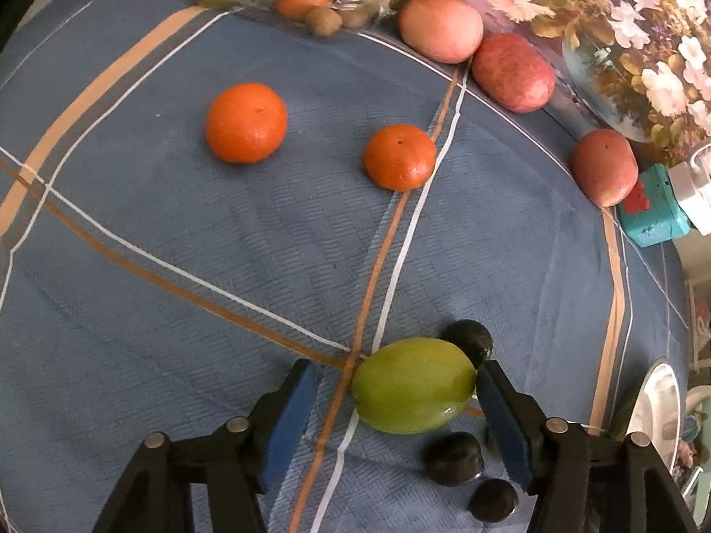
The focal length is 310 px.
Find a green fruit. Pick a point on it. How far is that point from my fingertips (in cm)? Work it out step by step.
Where the fingertips would meet: at (391, 361), depth: about 13.1 cm
Green fruit: at (414, 385), depth: about 10.3 cm
Ahead = object depth - fingertip depth = 10.3 - 13.1 = -2.8 cm
Right of the fingertips: about 0.8 cm
Down from the fingertips: about 0.1 cm
Distance = sqrt(ahead^2 + right^2 + down^2) = sqrt((-2.8)^2 + 0.8^2 + 0.1^2) = 2.9 cm
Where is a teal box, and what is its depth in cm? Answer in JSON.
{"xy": [652, 217], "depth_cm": 25.2}
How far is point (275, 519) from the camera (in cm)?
9.3
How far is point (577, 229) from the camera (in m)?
0.22
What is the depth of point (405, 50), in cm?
19.5
